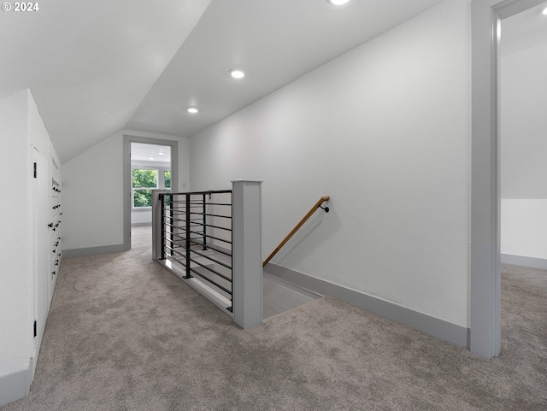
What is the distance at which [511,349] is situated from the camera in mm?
1627

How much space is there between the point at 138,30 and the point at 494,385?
2.64 metres

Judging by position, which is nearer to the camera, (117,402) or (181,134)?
(117,402)

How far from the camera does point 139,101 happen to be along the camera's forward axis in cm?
305

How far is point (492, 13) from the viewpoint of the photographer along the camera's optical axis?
151 cm

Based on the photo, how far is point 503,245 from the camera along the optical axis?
3.51 meters

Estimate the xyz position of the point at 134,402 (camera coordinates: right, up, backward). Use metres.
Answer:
(-0.64, -0.91, -1.20)

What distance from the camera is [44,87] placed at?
1.38 m

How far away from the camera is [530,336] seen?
5.81 ft

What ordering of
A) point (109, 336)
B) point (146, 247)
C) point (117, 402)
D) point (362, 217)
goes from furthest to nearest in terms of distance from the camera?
point (146, 247), point (362, 217), point (109, 336), point (117, 402)

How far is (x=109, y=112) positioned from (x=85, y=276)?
1963 millimetres

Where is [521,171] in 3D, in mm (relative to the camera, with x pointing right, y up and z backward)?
(3101, 427, -3244)

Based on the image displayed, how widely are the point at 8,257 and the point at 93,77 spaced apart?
3.73ft

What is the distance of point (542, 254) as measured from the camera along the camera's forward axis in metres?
3.21

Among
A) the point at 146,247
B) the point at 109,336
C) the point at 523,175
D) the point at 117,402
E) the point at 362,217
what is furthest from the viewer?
the point at 146,247

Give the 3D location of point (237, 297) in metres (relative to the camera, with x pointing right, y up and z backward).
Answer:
(-0.27, -0.69, -1.95)

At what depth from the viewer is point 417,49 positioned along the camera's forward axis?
6.21 feet

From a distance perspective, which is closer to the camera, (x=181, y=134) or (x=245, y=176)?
(x=245, y=176)

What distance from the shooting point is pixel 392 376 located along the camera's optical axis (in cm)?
139

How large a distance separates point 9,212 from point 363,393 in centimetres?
192

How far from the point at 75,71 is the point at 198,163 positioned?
3.77 metres

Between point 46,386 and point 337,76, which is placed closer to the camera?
point 46,386

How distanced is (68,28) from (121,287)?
96.6 inches
